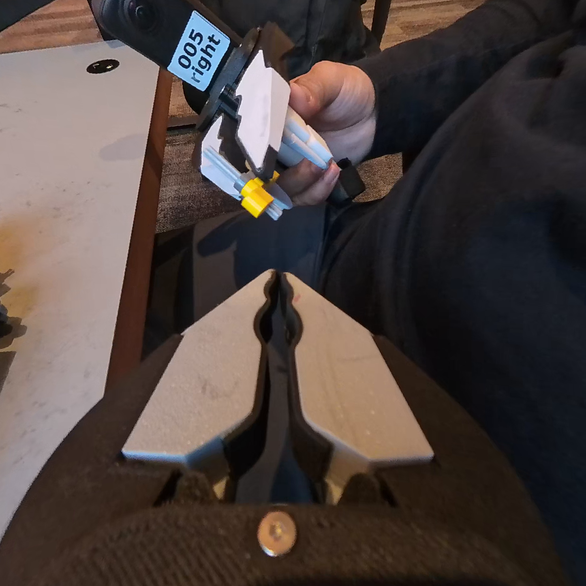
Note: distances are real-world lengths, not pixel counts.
The distance from the point at (x=365, y=15) to the point at (x=471, y=300) is 255.9 centimetres.
The distance from the point at (x=235, y=542) to the point at (x=55, y=168) is 29.9 centimetres.
The distance from the point at (x=287, y=394) to the point at (x=309, y=533) is 17.2 centimetres.
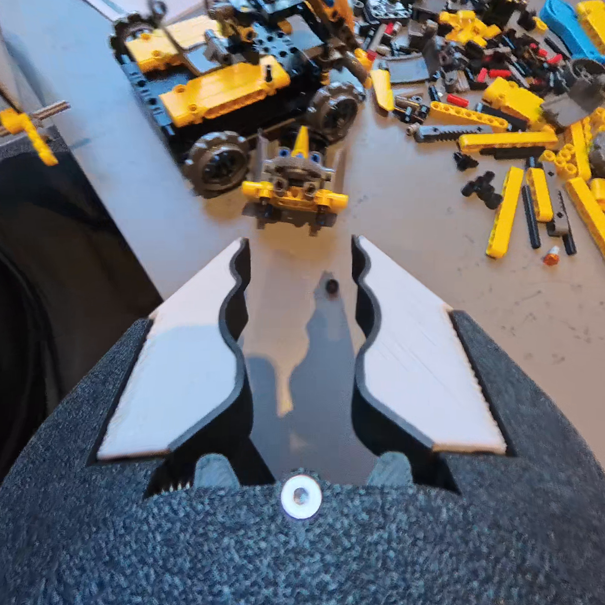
The distance from the point at (x=242, y=382) to the point at (x=236, y=105) is 17.9 centimetres.
The distance from the point at (x=298, y=202) to the point at (x=296, y=124) is 7.0 centimetres.
The distance from the point at (x=572, y=32) to the point at (x=180, y=144) is 32.9 centimetres.
